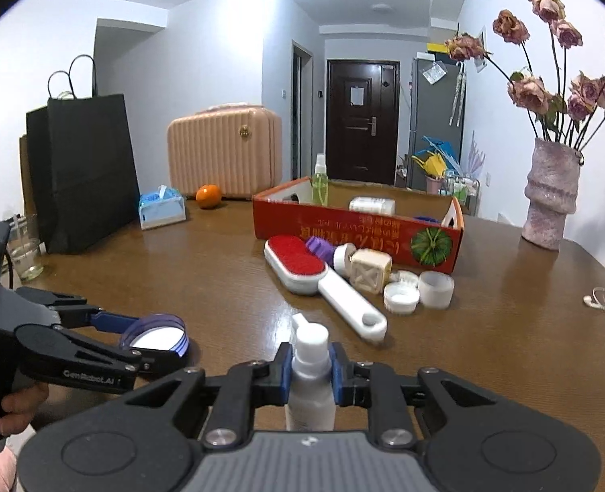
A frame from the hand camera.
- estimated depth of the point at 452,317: 29.9 cm.
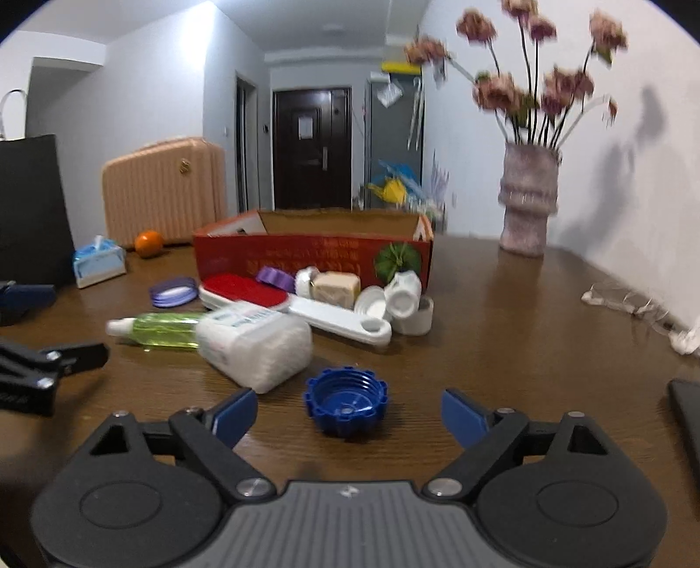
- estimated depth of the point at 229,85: 271.1 cm.
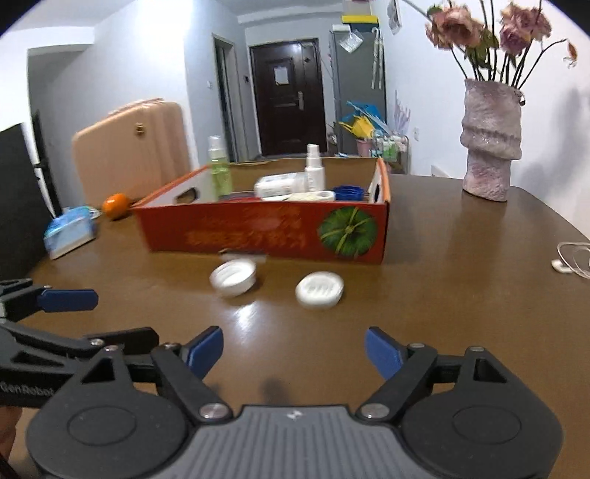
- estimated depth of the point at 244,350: 20.7 cm.
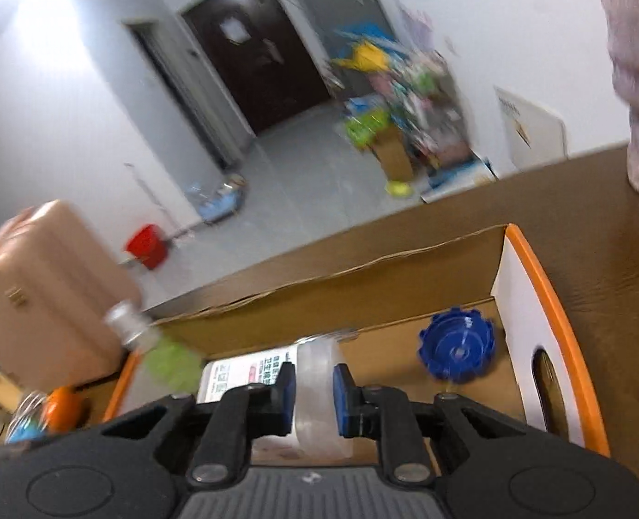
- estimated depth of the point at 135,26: 250.7 cm.
